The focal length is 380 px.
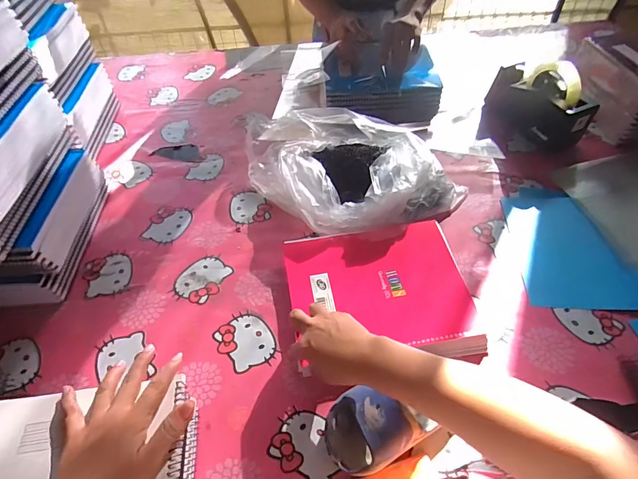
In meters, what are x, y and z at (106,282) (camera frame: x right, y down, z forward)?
(-0.329, 0.067, 0.587)

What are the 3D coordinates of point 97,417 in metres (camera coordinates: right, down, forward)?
(-0.210, 0.168, 0.358)

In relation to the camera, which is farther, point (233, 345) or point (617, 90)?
point (617, 90)

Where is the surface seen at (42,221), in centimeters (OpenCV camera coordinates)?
(-38.6, -2.5, 52.8)

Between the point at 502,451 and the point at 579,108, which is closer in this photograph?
the point at 502,451

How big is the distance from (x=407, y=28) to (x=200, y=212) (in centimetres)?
56.9

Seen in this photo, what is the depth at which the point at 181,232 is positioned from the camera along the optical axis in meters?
0.66

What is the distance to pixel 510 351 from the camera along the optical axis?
0.51 meters

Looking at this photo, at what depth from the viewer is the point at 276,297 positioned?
1.869ft

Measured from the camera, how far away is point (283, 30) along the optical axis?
5.226 feet

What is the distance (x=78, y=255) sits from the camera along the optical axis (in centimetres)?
62.0

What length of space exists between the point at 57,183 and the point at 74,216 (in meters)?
0.06

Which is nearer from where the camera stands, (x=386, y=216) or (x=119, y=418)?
(x=119, y=418)

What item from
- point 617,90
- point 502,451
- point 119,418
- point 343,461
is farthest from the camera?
point 617,90

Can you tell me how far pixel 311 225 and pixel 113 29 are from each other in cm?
209.6

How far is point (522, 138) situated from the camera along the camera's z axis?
0.75 metres

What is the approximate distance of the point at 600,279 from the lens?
0.61m

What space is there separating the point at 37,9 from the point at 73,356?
58.1 cm

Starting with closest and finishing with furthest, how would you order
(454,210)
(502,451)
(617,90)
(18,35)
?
(502,451)
(18,35)
(454,210)
(617,90)

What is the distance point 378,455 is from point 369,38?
31.39 inches

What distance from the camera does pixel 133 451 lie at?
1.093 ft

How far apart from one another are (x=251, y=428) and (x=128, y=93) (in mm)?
837

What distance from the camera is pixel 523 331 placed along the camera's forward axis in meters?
0.53
